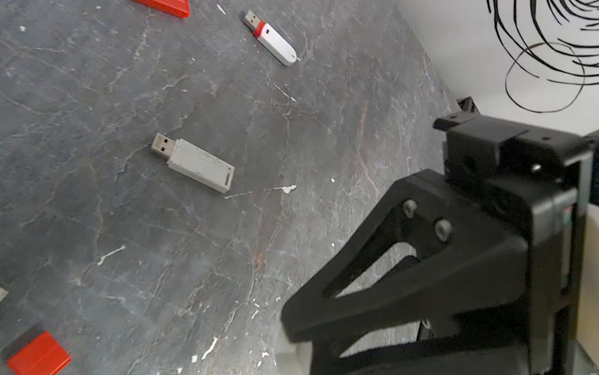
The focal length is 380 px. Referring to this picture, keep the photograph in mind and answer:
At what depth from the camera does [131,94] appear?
0.811 feet

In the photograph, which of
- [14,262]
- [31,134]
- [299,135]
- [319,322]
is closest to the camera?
[319,322]

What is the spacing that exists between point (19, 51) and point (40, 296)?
0.12 metres

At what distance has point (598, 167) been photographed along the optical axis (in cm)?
11.0

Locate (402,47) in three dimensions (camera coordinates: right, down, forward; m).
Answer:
(0.154, -0.193, 0.538)

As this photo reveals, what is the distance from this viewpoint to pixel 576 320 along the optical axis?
0.423 ft

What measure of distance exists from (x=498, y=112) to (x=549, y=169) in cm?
62.8

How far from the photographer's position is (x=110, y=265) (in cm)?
21.0

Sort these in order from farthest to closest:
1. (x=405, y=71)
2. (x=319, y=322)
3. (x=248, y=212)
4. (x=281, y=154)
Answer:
1. (x=405, y=71)
2. (x=281, y=154)
3. (x=248, y=212)
4. (x=319, y=322)

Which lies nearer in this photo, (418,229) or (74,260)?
(418,229)

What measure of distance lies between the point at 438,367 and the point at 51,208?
7.55 inches

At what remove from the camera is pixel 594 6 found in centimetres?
50.3

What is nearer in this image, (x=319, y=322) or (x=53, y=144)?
(x=319, y=322)

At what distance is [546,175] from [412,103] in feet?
1.34

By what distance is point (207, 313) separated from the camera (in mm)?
234

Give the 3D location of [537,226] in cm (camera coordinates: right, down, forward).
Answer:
(7.3, 1.1, 10.7)

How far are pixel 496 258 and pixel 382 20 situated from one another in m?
0.48

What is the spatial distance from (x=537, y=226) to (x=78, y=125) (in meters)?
0.23

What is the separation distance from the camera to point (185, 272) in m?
0.23

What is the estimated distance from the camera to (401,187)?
15.3cm

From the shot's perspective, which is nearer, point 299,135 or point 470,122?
point 470,122

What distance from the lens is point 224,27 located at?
316 mm

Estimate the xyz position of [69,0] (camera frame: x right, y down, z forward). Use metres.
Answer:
(-0.136, -0.105, 0.241)
